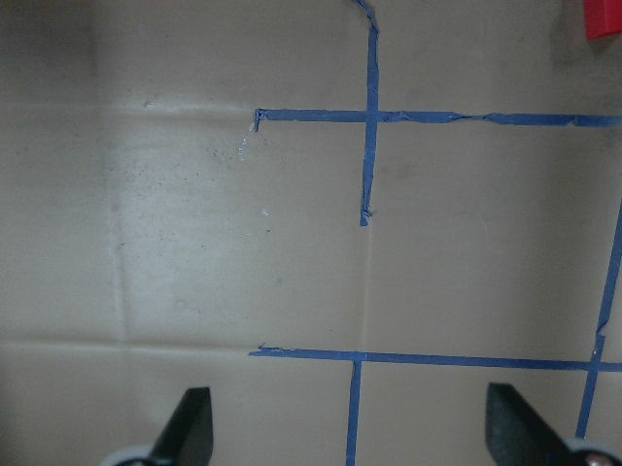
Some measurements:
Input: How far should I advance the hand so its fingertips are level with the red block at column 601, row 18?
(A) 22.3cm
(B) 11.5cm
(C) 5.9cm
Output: (A)
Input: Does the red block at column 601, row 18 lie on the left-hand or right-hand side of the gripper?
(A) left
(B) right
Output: (B)
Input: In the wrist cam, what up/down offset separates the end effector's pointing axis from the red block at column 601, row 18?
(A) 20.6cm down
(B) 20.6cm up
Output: (B)
